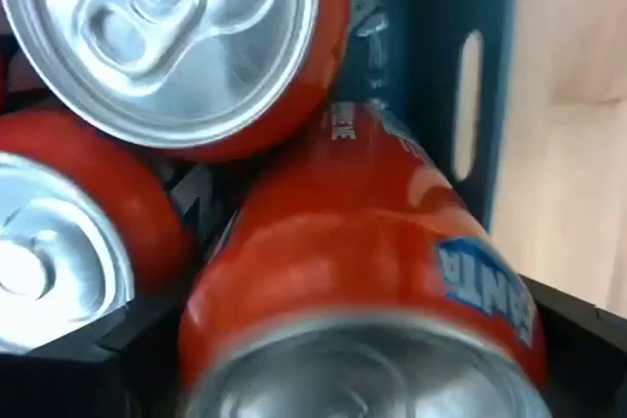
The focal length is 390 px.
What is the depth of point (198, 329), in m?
0.064
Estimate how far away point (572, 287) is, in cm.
21.0
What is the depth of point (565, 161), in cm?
18.9
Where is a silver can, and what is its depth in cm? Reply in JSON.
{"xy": [369, 364], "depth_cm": 5.6}
